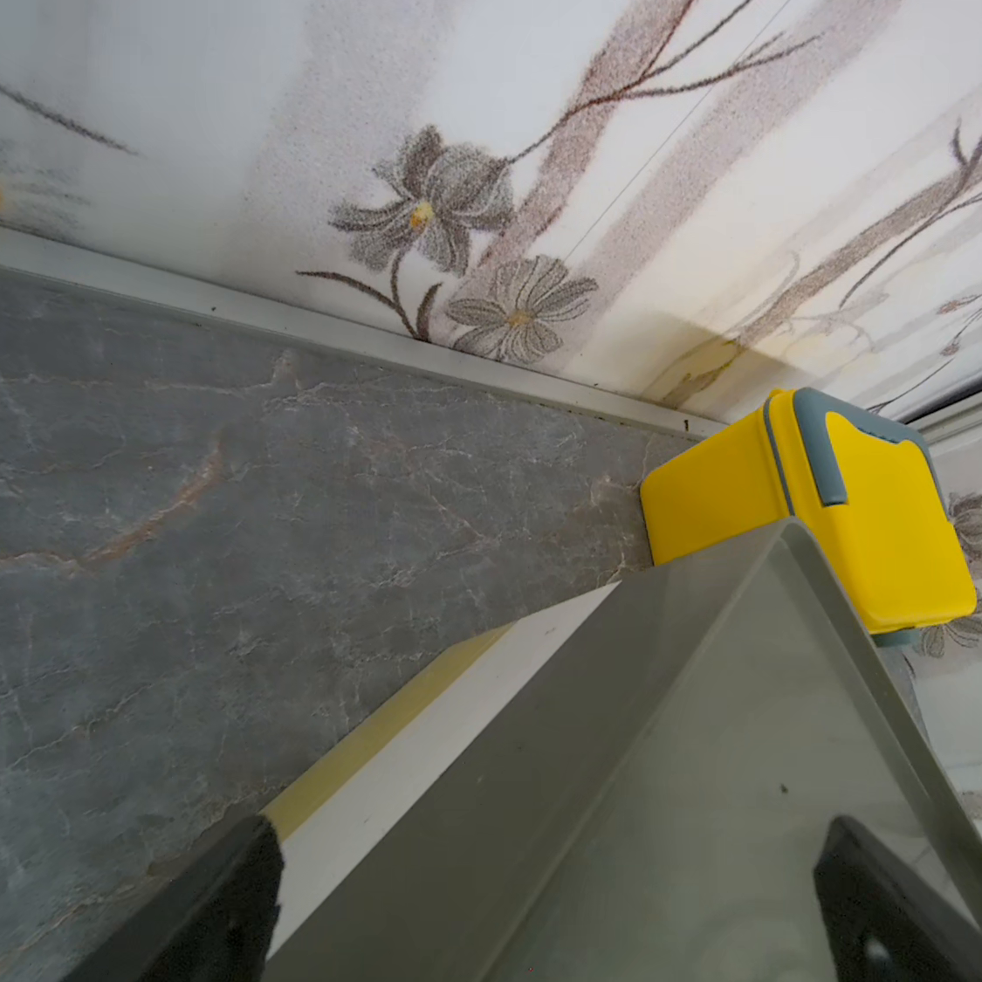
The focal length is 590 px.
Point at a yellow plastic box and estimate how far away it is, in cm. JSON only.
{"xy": [807, 459], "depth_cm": 36.8}
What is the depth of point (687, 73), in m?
0.290
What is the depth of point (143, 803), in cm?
23.0
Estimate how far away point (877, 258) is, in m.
0.463
